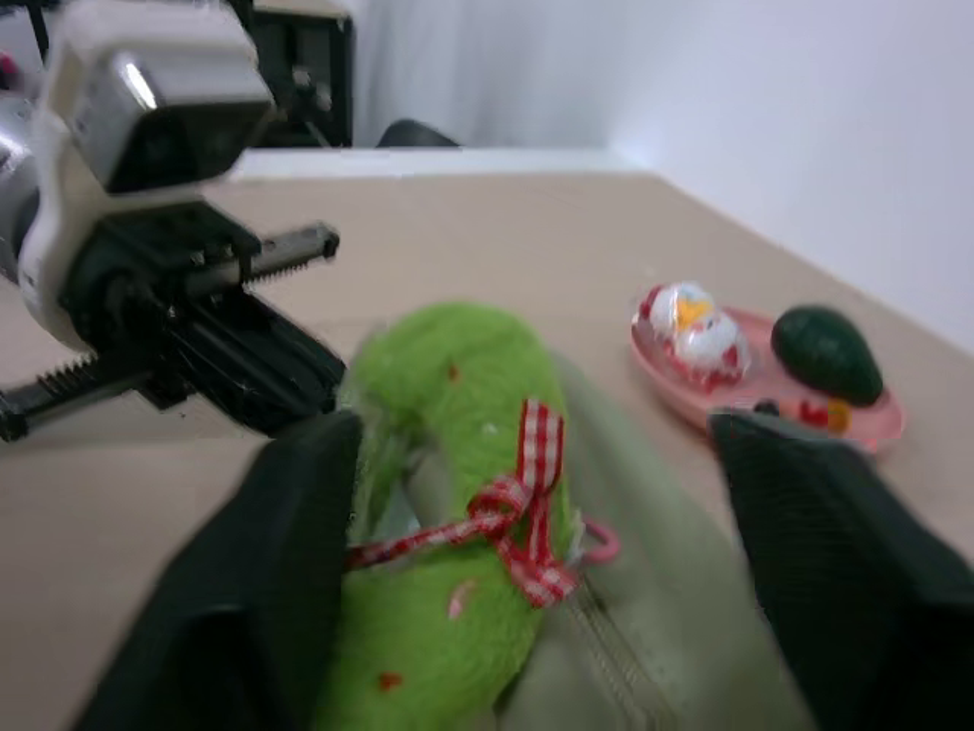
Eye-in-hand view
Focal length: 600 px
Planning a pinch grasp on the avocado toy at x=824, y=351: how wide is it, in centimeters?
5.7 cm
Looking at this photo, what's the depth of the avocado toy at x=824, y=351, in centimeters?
42.5 cm
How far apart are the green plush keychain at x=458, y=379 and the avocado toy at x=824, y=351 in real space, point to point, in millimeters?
402 mm
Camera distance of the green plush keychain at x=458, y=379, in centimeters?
11.1 cm
